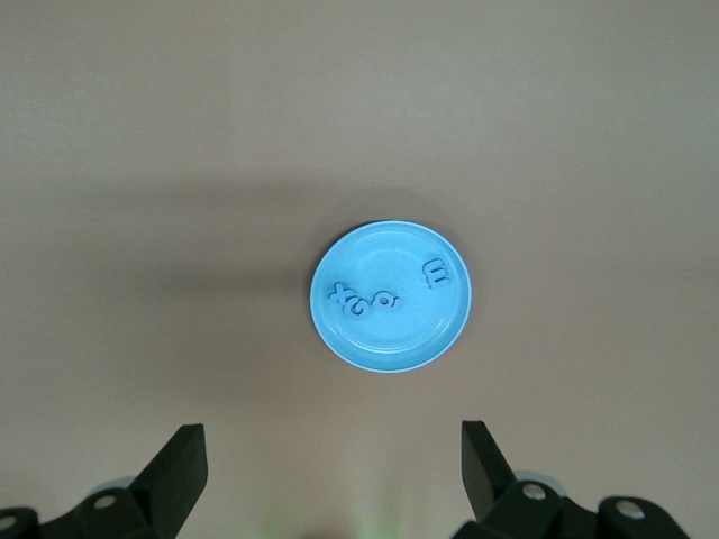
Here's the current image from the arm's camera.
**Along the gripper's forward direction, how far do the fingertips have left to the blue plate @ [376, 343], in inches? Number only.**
15.5

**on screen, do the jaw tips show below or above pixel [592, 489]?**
above

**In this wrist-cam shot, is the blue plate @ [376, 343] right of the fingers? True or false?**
true

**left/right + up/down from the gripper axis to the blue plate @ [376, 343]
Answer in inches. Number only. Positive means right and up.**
1.3, -3.1

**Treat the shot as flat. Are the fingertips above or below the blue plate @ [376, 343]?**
below

